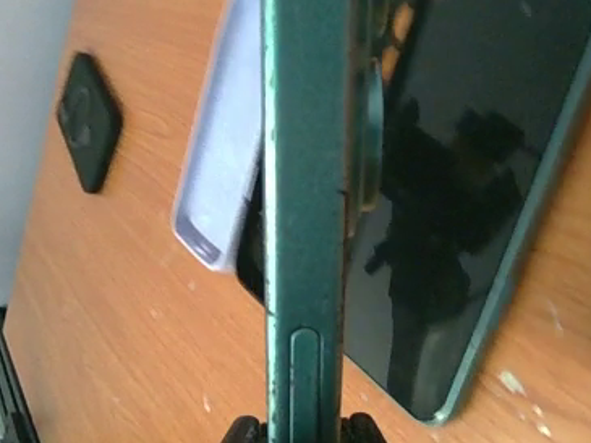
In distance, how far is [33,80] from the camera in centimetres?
74.3

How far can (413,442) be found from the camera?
0.226m

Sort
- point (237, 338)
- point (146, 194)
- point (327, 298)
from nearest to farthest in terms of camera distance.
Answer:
point (327, 298)
point (237, 338)
point (146, 194)

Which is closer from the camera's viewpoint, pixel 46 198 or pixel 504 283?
pixel 504 283

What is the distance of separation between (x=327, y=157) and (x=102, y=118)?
480 millimetres

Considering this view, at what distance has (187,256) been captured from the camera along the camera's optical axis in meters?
0.387

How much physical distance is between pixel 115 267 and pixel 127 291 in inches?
1.25

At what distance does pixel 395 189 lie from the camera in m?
0.236

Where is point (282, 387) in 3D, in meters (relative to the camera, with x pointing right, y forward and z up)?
(-0.001, 0.068, -0.018)

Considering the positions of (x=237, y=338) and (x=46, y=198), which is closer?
(x=237, y=338)

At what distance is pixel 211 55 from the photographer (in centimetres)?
39.1

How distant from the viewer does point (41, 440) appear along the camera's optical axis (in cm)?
58.4

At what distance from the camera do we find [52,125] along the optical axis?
0.677 m

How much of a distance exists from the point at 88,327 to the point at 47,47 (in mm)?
388

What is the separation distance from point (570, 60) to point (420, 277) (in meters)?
0.085

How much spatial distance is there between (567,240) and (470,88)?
0.196ft

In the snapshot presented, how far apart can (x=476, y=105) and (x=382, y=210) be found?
5.4 cm

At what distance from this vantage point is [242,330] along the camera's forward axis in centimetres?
32.6

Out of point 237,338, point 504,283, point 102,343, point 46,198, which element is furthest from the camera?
point 46,198

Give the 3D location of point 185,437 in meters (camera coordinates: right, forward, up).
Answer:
(-0.063, 0.362, -0.124)

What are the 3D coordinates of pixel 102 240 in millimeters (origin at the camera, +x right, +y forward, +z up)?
(-155, 509, -15)

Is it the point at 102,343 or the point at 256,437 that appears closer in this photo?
the point at 256,437

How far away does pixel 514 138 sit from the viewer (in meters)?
0.195
